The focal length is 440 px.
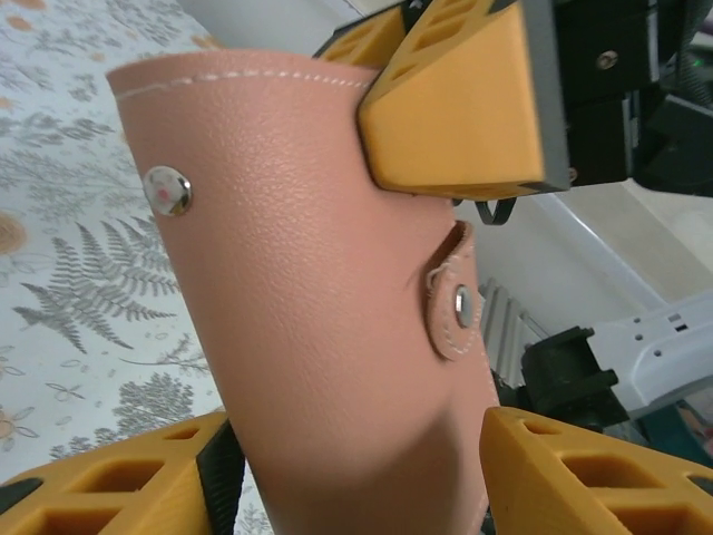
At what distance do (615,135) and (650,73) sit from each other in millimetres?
17

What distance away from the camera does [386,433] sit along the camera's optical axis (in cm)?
7.5

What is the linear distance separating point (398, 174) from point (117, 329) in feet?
0.923

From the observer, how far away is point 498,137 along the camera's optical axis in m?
0.085

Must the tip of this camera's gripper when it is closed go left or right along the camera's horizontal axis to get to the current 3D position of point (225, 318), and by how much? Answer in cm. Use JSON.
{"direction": "left", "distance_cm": 2.1}

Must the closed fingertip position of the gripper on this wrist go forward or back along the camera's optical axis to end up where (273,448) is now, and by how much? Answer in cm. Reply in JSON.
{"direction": "back", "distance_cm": 2.2}

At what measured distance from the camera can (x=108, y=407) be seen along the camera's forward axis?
0.264 meters

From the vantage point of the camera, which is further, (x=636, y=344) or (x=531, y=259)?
(x=531, y=259)

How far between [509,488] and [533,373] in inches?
13.85

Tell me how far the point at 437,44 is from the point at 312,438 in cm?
7.5

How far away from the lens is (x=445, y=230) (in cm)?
10.1

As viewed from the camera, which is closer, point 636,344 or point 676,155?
point 676,155

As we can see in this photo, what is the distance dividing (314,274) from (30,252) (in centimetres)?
31.1

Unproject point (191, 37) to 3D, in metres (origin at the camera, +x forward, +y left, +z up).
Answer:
(0.633, 0.234, 0.336)

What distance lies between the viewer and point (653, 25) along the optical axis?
0.115m

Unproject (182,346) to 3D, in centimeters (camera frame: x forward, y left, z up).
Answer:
(31.9, 12.4, -5.7)

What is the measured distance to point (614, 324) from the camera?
0.373 metres

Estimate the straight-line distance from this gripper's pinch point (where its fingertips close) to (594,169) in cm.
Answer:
10.4

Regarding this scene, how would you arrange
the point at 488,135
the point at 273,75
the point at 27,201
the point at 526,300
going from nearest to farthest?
1. the point at 273,75
2. the point at 488,135
3. the point at 27,201
4. the point at 526,300

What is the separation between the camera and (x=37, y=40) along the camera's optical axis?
16.90 inches

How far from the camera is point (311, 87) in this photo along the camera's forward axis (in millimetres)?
66

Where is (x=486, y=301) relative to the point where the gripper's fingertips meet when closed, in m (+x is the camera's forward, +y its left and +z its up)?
(0.582, -0.205, -0.017)

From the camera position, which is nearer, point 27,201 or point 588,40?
point 588,40

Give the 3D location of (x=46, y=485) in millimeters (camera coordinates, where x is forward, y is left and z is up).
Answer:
(63, 44, -32)

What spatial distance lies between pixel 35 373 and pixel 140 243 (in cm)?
13.1

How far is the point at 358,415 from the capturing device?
0.234 feet

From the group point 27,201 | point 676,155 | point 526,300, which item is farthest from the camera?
point 526,300
